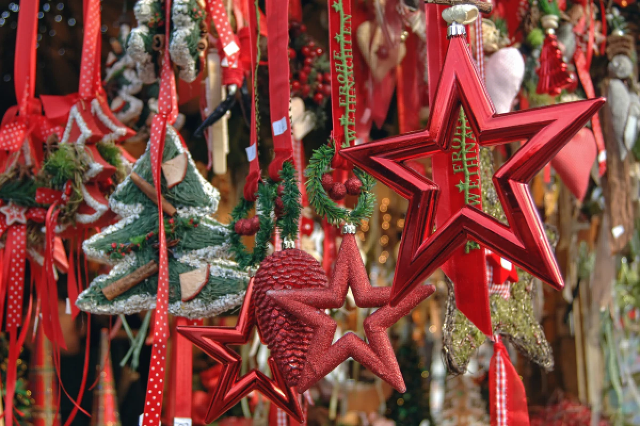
The true width of the red glitter star ornament @ [506, 180] is 19.3 centimeters.
The width of the green fabric christmas tree ornament @ [183, 237] is 16.1 centimeters.
The camera's distance to the green pine garland wreath @ [324, 199] comes out to 83.1 centimeters.
The real-world width of the green pine garland wreath @ [324, 199] is close to 6.4 centimeters.
